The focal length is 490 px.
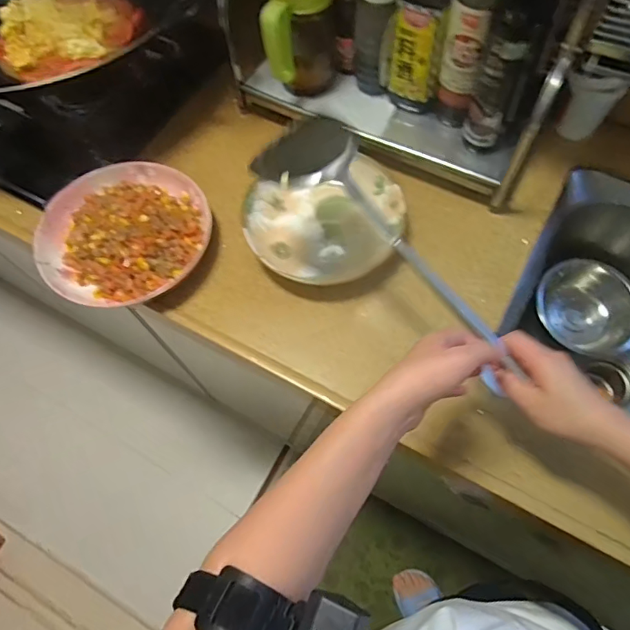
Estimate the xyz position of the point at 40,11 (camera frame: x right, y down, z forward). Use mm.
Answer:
(-417, -461, 770)

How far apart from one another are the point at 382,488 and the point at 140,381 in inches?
33.07

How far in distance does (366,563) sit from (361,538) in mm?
59

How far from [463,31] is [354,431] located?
0.478m

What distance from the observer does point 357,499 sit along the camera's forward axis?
321 millimetres

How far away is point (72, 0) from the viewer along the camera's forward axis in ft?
2.561

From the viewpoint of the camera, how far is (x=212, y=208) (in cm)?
66.4

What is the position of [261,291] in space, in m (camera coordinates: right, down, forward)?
(-0.065, -0.029, 0.608)

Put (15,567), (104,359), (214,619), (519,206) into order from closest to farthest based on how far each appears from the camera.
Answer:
1. (214,619)
2. (519,206)
3. (15,567)
4. (104,359)

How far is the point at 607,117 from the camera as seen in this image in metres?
0.663

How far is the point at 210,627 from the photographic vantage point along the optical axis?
25.6cm

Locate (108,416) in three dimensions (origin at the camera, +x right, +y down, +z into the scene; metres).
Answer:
(-0.624, 0.308, 1.495)

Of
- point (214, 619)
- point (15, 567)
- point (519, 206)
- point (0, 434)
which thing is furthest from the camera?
point (0, 434)

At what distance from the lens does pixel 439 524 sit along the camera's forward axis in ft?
3.923

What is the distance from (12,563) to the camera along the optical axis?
127.5 centimetres

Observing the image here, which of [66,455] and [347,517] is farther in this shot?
[66,455]

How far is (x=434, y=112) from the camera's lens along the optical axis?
0.689 m

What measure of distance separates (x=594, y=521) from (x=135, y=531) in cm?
127.4

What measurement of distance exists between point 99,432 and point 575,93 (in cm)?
143.0

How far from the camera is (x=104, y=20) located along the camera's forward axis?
757mm

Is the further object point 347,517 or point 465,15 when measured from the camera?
point 465,15

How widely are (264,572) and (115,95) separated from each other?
2.499 feet
